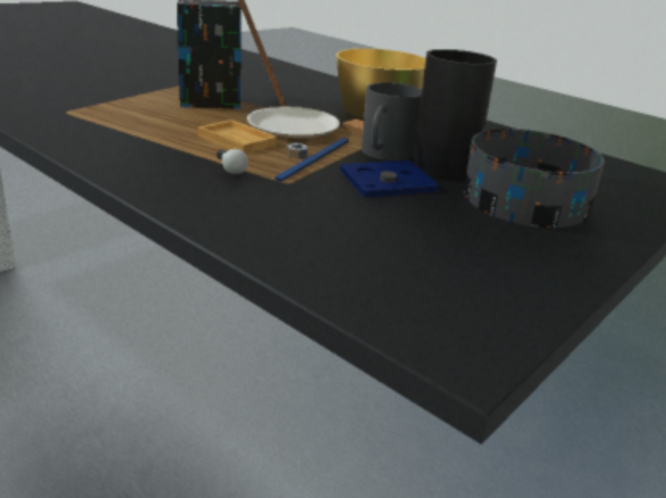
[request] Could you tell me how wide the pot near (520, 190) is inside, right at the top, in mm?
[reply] roughly 156 millimetres
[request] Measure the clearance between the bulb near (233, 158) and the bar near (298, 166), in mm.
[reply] roughly 38 millimetres
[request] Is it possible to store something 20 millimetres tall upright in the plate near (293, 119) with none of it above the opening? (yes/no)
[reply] no
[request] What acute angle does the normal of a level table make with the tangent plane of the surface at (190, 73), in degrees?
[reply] roughly 0 deg
